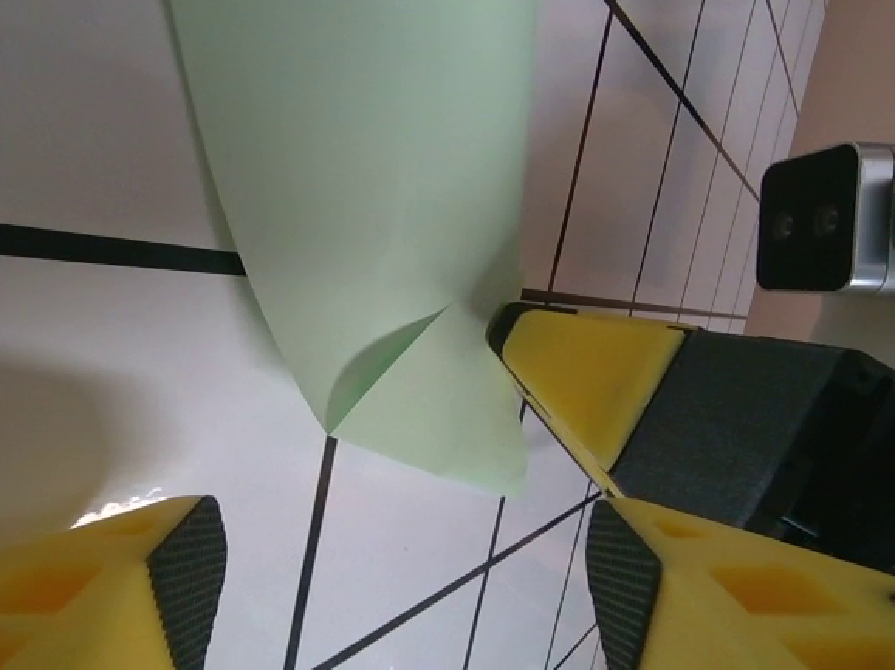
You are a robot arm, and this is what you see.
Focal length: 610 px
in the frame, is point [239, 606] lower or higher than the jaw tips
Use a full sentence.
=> In the frame, point [239, 606] appears lower than the jaw tips.
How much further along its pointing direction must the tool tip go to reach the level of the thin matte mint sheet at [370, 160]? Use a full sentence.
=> The forward offset of the thin matte mint sheet at [370, 160] from the gripper's fingertips along the gripper's axis is 0.058 metres.
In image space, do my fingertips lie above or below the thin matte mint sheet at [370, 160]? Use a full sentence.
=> In the shot, the fingertips are below the thin matte mint sheet at [370, 160].
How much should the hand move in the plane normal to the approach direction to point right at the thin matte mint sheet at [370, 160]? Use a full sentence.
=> To center the thin matte mint sheet at [370, 160] on the tool axis, the gripper moves 0.007 metres to the left and 0.042 metres up.
